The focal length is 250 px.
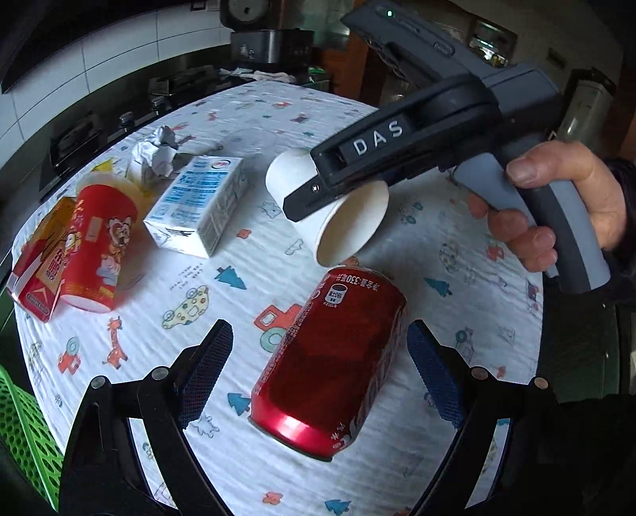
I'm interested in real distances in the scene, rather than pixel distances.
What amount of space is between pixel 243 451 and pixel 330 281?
5.31 inches

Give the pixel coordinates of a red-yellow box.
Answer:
[38, 262]

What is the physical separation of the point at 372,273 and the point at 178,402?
0.392ft

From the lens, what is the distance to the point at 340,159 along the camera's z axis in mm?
98

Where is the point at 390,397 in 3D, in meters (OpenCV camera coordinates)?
(0.052, 0.105, 0.156)

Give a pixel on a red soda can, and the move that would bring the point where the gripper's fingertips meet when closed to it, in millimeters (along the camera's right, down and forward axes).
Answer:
[330,365], offset (5, 17, -23)

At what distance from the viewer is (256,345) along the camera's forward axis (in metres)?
0.171

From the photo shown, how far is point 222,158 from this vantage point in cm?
23.5

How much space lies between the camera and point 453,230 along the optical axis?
0.881ft

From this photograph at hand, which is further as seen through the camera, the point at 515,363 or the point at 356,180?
the point at 515,363

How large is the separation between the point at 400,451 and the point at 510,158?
0.661ft

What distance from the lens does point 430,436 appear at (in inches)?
5.35

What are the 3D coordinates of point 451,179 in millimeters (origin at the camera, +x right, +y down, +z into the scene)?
(211, -124, 340)

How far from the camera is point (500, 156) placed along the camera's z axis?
3.73 inches

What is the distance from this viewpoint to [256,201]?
0.259 m

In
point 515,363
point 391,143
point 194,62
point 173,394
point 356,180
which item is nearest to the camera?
point 173,394

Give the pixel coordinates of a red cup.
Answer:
[99, 246]

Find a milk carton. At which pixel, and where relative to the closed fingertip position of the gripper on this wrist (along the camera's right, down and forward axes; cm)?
[199,203], offset (-10.7, -8.2, 6.4)

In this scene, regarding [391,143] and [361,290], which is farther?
[361,290]

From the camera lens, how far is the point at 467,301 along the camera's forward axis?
0.211m

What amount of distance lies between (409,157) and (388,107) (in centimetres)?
2.4
